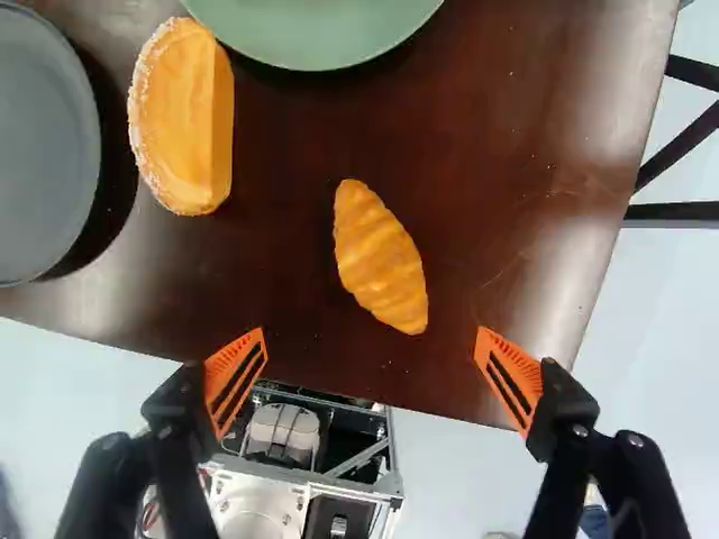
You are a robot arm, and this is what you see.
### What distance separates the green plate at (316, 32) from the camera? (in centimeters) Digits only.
21.7

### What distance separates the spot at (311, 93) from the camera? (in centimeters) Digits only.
23.0

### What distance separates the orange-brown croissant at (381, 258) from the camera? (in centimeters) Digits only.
20.6

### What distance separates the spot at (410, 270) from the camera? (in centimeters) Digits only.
21.2

